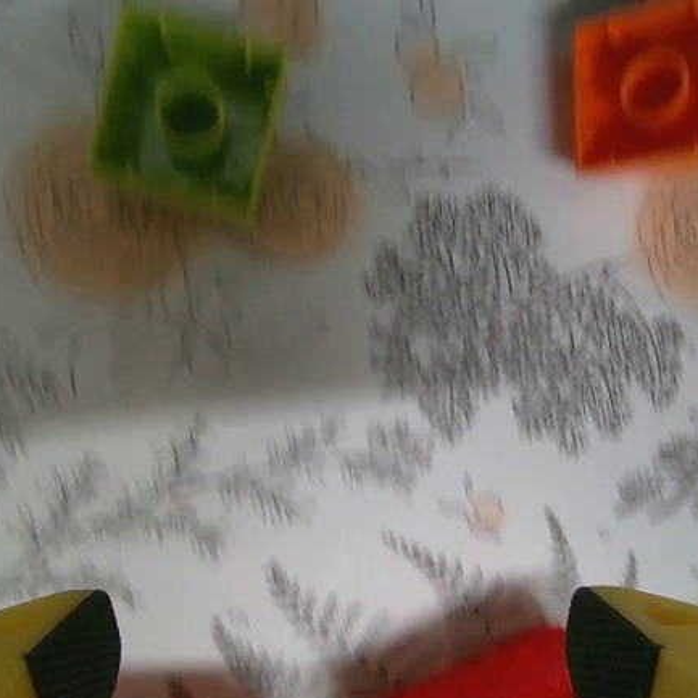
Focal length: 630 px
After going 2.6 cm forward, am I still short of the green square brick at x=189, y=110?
yes
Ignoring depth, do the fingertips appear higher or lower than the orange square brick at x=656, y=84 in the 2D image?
lower
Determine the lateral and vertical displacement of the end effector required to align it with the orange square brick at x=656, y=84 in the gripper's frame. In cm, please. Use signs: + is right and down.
[6.7, -7.2]
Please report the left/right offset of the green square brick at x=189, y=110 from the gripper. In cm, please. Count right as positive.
-2.9
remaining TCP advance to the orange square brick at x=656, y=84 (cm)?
7.7
